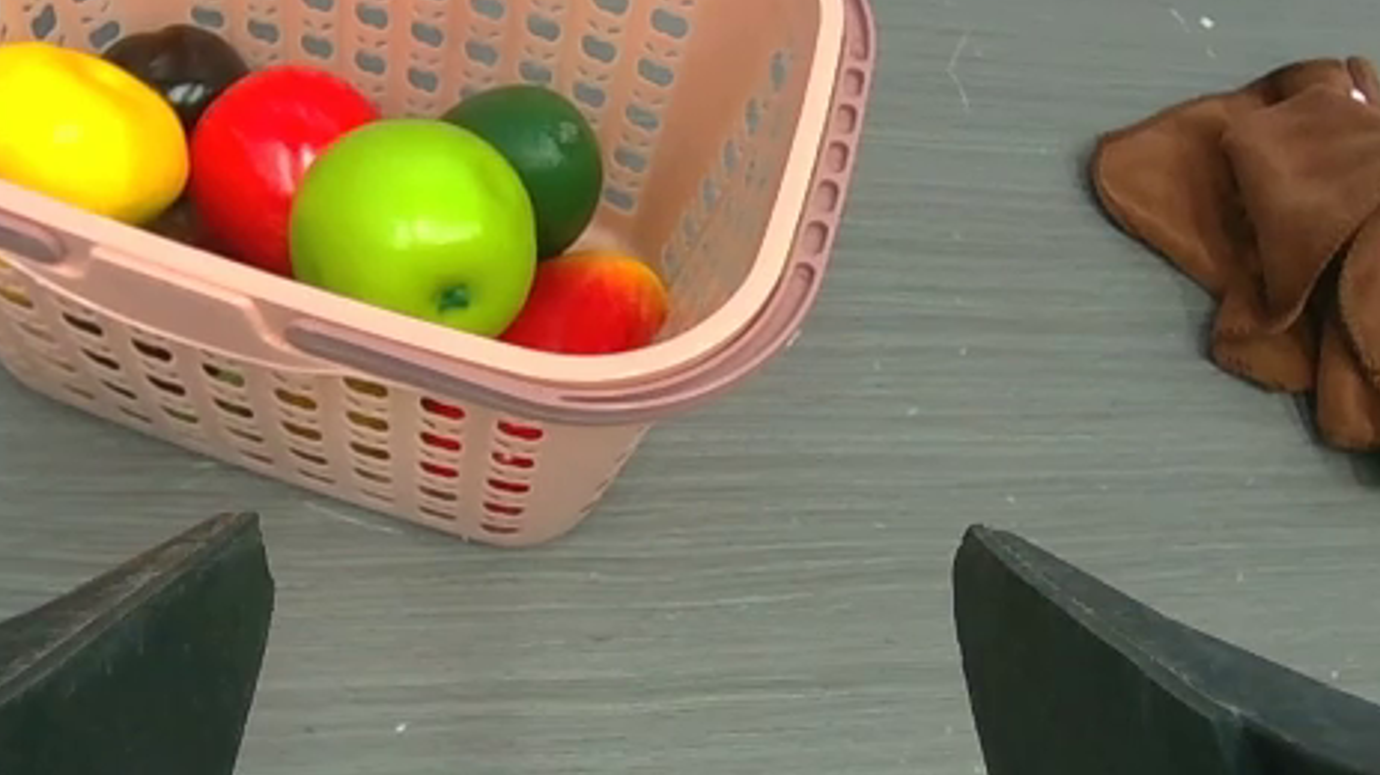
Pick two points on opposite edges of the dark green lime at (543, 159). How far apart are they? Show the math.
Actual span ≈ 5.7 cm
Endpoints: (495, 89), (586, 222)
Apparent span = √((586 − 495)² + (222 − 89)²) = 161 px
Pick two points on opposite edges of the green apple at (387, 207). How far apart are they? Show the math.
Actual span ≈ 7.4 cm
Endpoints: (301, 183), (533, 249)
Apparent span = √((533 − 301)² + (249 − 183)²) = 241 px
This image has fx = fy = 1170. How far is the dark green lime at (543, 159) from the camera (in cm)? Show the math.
Distance = focal length × actual span ÷ apparent span = 1170 × 5.7 ÷ 161 = 41.4 cm
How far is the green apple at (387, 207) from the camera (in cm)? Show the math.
Distance = focal length × actual span ÷ apparent span = 1170 × 7.4 ÷ 241 = 35.9 cm
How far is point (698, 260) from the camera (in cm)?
42.2
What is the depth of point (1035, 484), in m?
0.489
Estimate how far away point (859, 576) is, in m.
0.455
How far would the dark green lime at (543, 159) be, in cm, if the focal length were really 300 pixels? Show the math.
Distance = focal length × actual span ÷ apparent span = 300 × 5.7 ÷ 161 = 10.6 cm
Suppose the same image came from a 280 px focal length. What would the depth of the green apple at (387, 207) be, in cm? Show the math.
Distance = focal length × actual span ÷ apparent span = 280 × 7.4 ÷ 241 = 8.6 cm
